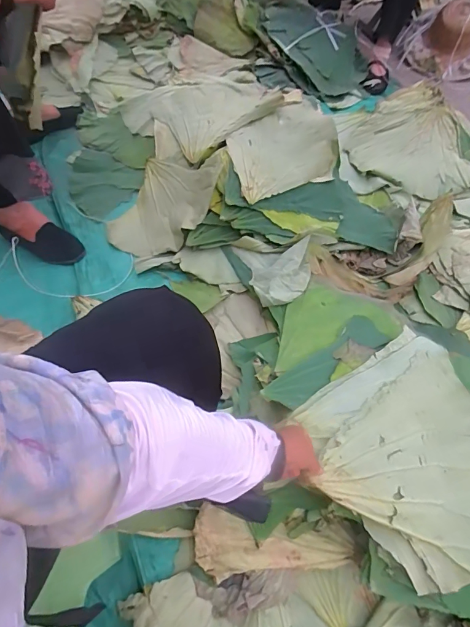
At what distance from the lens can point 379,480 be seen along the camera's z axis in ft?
1.877

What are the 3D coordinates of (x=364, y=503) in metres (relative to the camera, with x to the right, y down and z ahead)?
(0.184, 0.270, 0.559)

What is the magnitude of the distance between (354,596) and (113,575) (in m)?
0.383

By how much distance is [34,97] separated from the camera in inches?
35.49

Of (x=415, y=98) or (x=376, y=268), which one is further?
(x=415, y=98)

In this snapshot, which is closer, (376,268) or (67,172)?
(376,268)

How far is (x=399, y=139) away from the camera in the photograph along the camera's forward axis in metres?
1.152

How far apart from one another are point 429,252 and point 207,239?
51.0 cm

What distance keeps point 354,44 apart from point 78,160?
42.56 inches

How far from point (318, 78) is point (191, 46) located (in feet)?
1.530

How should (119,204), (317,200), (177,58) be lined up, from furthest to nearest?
(177,58)
(119,204)
(317,200)

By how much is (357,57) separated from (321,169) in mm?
775

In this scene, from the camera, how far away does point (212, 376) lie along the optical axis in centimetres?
42.7

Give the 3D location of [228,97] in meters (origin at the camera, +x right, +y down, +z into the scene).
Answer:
(-0.016, -0.618, 1.128)

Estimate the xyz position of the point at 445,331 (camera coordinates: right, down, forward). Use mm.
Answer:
(414, 36, 766)

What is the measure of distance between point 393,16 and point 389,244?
0.981 m

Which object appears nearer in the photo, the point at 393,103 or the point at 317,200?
the point at 317,200

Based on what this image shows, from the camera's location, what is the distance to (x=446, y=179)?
113.1 cm

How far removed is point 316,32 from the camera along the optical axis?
1.420 m

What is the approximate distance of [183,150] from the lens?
1102mm

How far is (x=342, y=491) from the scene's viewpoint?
0.566m

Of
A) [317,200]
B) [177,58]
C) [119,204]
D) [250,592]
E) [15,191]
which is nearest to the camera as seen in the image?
[250,592]

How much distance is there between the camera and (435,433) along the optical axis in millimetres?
606
